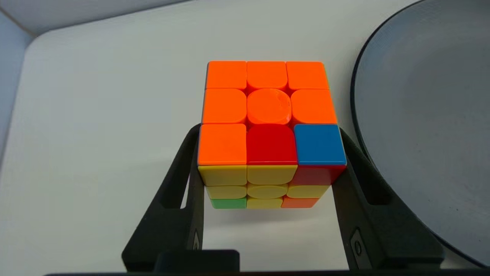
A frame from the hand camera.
**Test: the cube at (273, 160) width greater than 1 in?**
yes

**Range to the cube at (273, 160)?**
about 3.8 in

